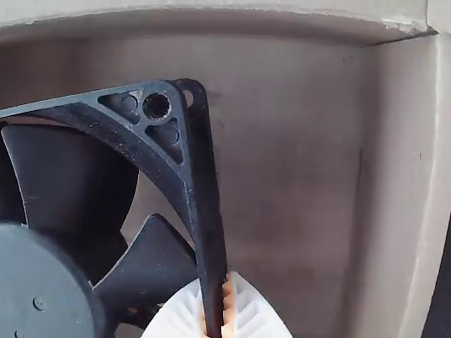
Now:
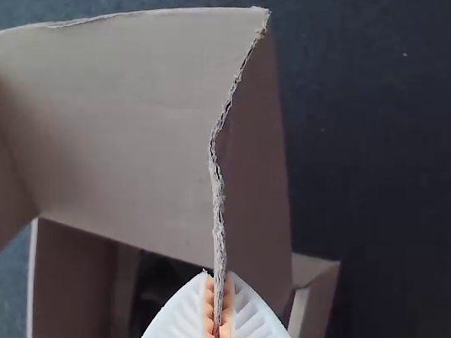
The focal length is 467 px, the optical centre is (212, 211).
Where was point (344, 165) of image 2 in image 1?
out of view
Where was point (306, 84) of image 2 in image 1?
out of view
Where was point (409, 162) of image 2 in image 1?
out of view
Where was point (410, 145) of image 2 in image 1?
out of view
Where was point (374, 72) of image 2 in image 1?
out of view
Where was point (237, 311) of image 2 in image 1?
moved
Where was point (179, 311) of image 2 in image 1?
moved
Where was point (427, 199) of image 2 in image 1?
out of view
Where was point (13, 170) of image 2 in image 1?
out of view
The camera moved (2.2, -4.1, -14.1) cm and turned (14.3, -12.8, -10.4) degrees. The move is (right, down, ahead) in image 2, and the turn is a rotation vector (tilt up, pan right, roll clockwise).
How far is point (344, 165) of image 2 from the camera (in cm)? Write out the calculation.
Match in image 1: out of view, so can't triangulate
Estimated depth ≈ 28.2 cm
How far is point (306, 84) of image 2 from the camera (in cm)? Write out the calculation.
Match in image 1: out of view, so can't triangulate
Estimated depth ≈ 29.2 cm
